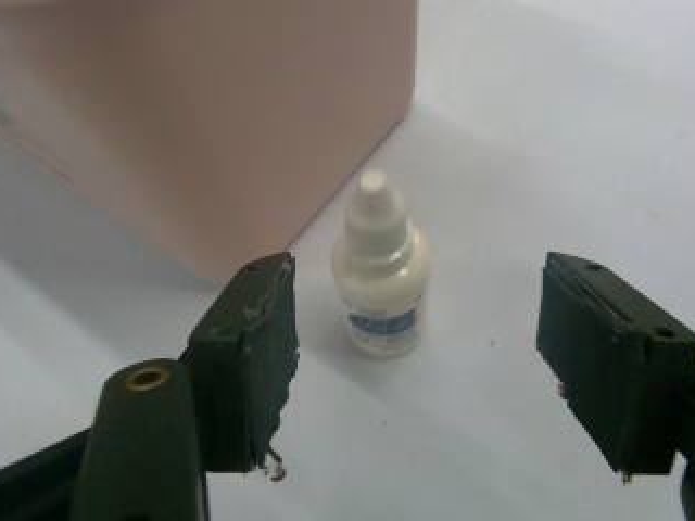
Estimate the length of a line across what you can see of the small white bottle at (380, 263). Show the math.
Actual size ≈ 2.9 cm
Edges: (332, 258), (429, 269)
Size in pixels = √((429 − 332)² + (269 − 258)²) = 98 px
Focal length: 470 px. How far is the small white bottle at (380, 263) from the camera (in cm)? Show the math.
Distance from the camera = focal length × actual size / size in pixels = 470 × 2.9 / 98 = 13.9 cm
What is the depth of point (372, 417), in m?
0.169
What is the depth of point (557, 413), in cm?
16.6
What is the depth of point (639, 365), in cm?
6.7
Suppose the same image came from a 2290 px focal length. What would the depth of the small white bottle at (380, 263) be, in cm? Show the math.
Distance from the camera = focal length × actual size / size in pixels = 2290 × 2.9 / 98 = 67.8 cm
